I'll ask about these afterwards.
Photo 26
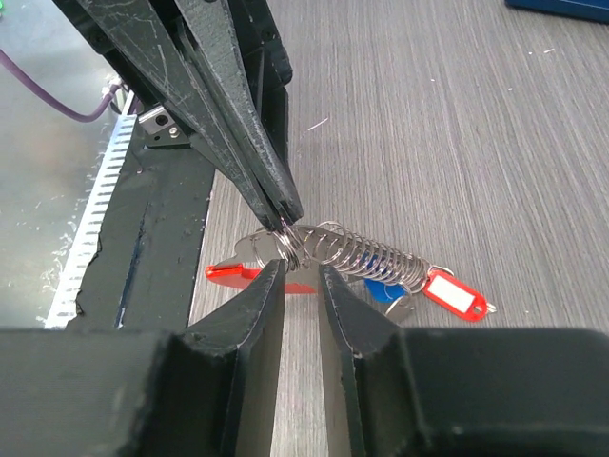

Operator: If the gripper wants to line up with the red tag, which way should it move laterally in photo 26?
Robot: Right.
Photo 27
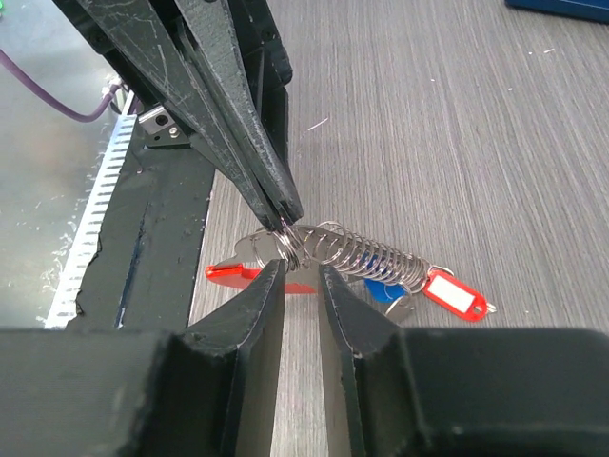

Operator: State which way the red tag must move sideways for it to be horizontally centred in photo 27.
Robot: Left.
